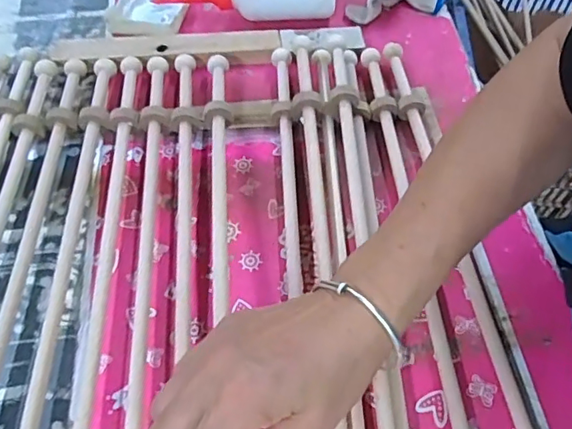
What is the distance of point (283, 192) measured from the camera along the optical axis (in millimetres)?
425

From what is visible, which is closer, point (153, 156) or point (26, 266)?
point (26, 266)

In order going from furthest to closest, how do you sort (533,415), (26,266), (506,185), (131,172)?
1. (131,172)
2. (26,266)
3. (533,415)
4. (506,185)

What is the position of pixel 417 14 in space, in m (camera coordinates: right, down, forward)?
(0.137, -0.209, 0.534)

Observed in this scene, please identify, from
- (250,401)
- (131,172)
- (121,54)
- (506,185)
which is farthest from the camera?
(121,54)

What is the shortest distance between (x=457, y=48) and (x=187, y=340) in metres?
0.371

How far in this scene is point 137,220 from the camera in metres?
0.417

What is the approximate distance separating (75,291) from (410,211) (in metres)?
0.245

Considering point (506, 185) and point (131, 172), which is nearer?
point (506, 185)

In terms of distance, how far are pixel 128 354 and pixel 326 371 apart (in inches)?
6.43

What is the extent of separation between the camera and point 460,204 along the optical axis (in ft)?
0.938

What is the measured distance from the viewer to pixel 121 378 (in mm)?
356

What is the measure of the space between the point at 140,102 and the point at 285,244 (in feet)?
0.663

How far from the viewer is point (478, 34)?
93.2cm

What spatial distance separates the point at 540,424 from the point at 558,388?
0.027 meters

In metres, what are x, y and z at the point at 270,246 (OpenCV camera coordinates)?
(-0.011, 0.024, 0.403)

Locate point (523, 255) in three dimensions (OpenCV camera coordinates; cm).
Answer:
(18.3, 3.2, 39.8)

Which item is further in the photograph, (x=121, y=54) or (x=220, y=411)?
(x=121, y=54)

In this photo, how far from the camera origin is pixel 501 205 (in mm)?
290

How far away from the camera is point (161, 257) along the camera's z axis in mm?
400

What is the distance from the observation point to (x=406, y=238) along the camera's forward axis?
0.287 metres

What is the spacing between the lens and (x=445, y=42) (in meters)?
0.513

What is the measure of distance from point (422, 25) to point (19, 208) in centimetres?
40.7
